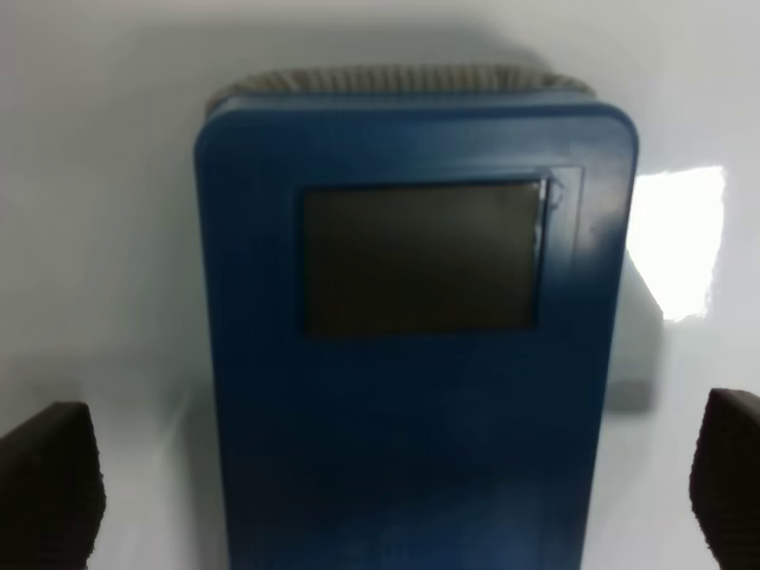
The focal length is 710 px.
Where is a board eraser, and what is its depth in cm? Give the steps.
Pixel: (416, 344)
Edges: (209, 317), (614, 317)
Apparent size = 614 − 209 = 405 px
Physical size ≈ 5.4 cm
Distance from the camera = focal length × physical size ÷ apparent size = 710 × 5.4 ÷ 405 = 9.5 cm
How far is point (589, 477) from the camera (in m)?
0.107
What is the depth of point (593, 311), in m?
0.098
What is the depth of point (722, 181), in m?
0.107
